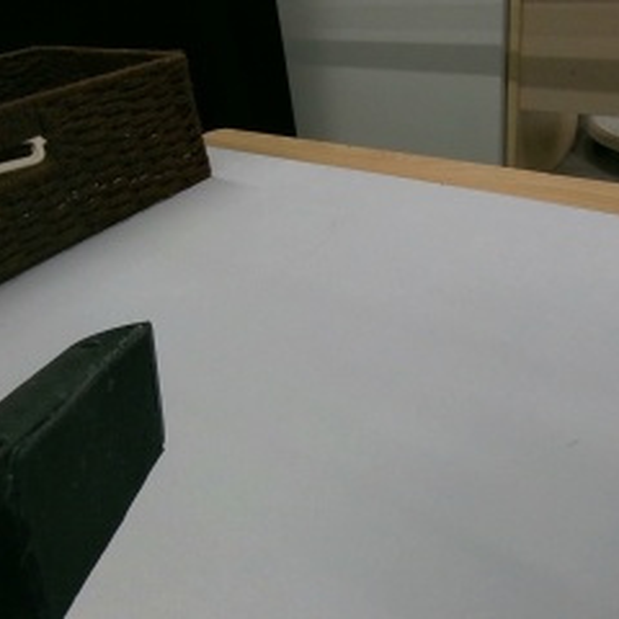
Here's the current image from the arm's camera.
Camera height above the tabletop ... 21 cm.
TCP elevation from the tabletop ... 14 cm.
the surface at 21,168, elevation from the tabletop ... 8 cm.
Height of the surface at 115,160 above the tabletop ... 6 cm.
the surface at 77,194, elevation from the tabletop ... 4 cm.
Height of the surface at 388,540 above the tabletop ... 0 cm.
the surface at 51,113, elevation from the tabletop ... 11 cm.
